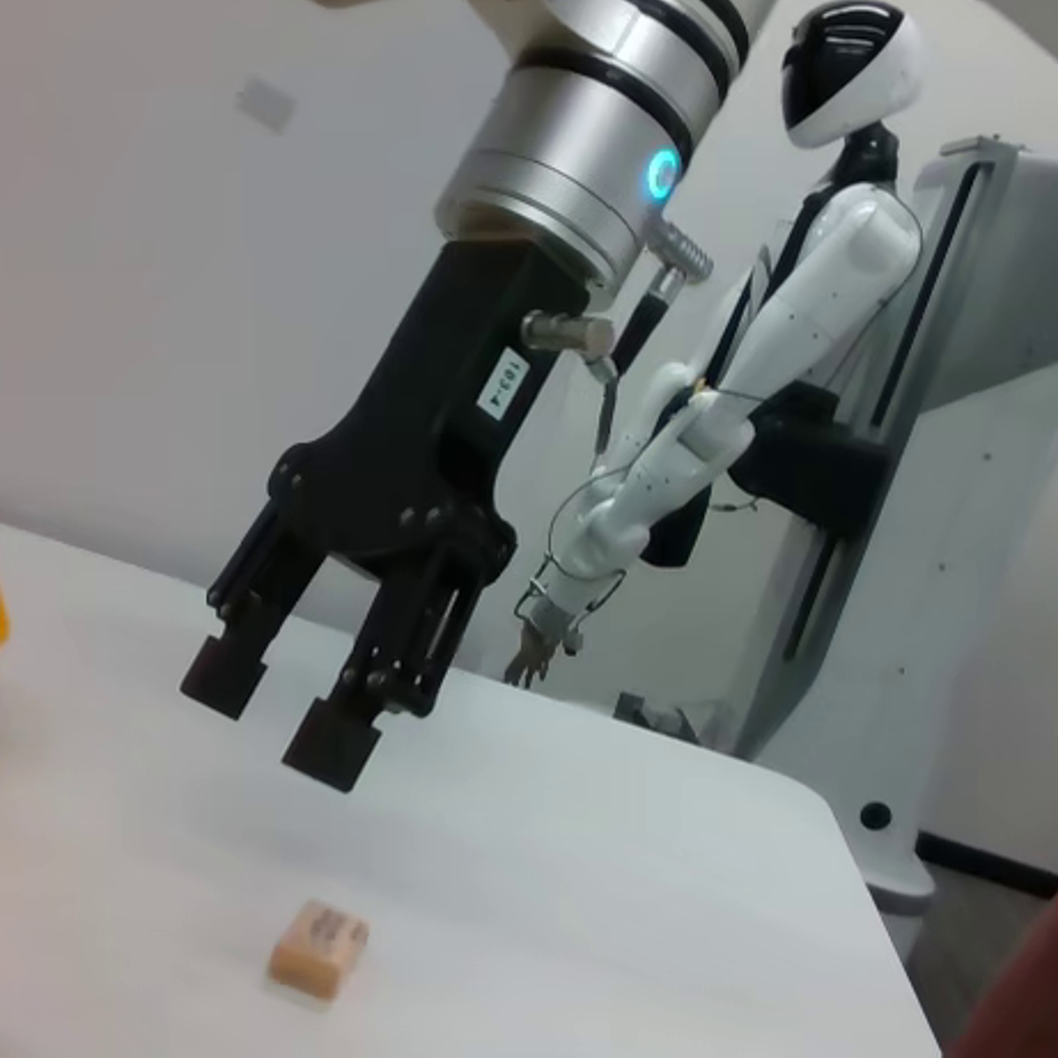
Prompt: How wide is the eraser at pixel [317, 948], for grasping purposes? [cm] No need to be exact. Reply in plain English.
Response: For the eraser at pixel [317, 948], the width is 2 centimeters.

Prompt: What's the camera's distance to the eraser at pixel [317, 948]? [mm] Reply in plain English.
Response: From the lens, the eraser at pixel [317, 948] is about 428 millimeters away.

